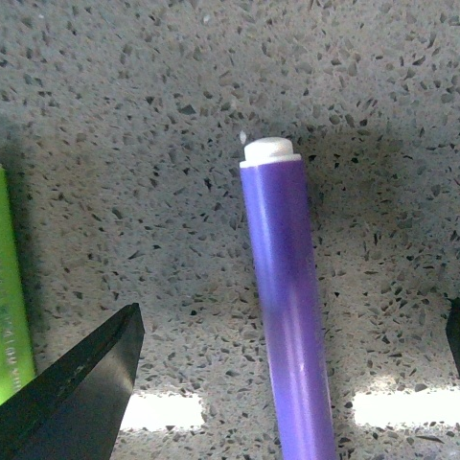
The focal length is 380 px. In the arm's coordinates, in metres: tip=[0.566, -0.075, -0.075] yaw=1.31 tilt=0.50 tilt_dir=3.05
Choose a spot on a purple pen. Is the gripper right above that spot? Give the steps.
Purple pen: at (288, 307)
Spot straight below the gripper: (288, 315)
Error right in the image ≈ 0.000 m
Error up in the image ≈ 0.003 m
Image right, in the arm's axes = (cos(yaw), sin(yaw)) = (cos(1.31), sin(1.31)) = (0.258, 0.966)
Image up, in the arm's axes = (-sin(yaw), cos(yaw)) = (-0.966, 0.258)
Move = error right × image right + error up × image up = 0.000 × (0.258, 0.966) + 0.003 × (-0.966, 0.258) = (-0.003, 0.001) m
Goal = tip + move = (0.566, -0.075) + (-0.003, 0.001) = (0.563, -0.074) m
Length of the move = √((-0.003)² + 0.001²) = 0.003 m
Lined up (within 0.02 m)? 0.003 < 0.02, so yes
